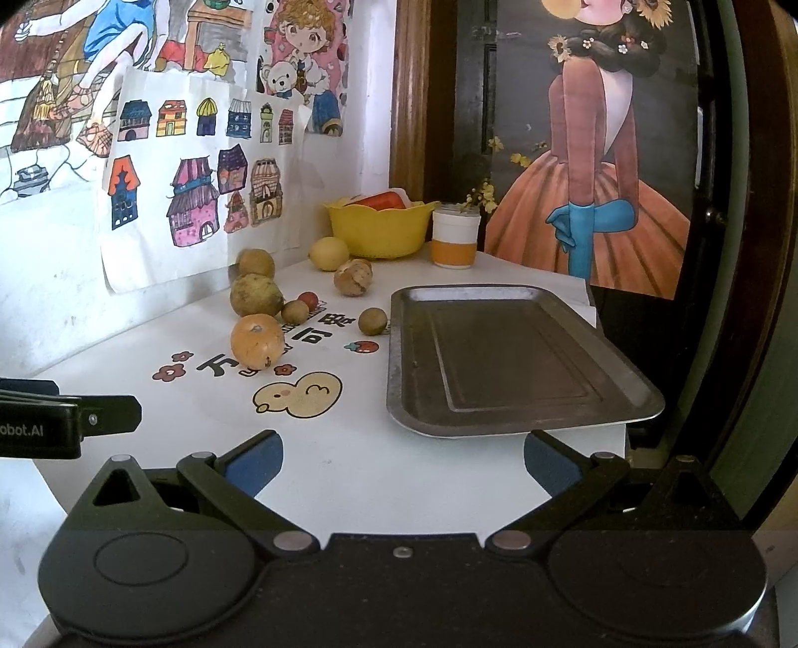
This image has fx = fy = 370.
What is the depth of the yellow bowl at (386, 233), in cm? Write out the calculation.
Physical size ≈ 16.6 cm
Edge pixels: (332, 227), (426, 231)
Apparent size = √((426 - 332)² + (231 - 227)²) = 94 px
Distance from the camera = focal length · physical size / apparent size = 370 · 16.6 / 94 = 65.3 cm
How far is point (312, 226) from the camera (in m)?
0.649
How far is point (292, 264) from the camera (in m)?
0.615
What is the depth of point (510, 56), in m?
0.721
